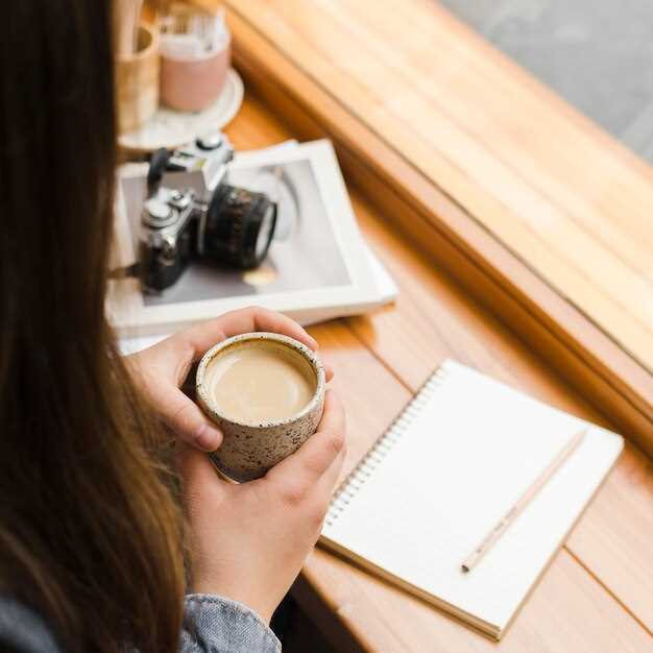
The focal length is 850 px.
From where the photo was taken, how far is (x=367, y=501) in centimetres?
71

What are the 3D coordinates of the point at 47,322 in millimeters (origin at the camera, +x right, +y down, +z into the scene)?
(-140, -2, 427)

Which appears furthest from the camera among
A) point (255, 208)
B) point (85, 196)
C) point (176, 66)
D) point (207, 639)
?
point (176, 66)

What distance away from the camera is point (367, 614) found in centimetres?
66

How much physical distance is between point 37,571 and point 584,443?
0.48 m

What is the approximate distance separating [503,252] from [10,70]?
1.96ft

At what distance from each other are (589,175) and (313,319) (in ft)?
1.18

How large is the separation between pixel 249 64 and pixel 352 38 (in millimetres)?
141

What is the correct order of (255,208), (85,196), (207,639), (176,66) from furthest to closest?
(176,66), (255,208), (207,639), (85,196)

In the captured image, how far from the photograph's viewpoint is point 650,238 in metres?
0.89

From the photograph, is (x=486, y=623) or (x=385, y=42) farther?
(x=385, y=42)

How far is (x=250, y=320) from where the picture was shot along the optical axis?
698 millimetres

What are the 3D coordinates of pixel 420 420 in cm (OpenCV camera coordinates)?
(8, 8, 77)

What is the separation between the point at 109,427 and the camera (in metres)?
0.49

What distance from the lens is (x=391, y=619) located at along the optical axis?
0.65 m

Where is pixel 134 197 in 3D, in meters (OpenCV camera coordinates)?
(-0.21, -0.14, 0.91)

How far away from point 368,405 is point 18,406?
1.29ft

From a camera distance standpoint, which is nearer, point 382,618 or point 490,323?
point 382,618

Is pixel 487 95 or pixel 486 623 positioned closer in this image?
pixel 486 623

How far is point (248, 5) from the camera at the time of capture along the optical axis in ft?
3.69

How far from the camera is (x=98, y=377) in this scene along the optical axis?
1.53 feet

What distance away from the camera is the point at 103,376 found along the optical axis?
47cm

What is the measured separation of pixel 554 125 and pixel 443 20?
0.23 m
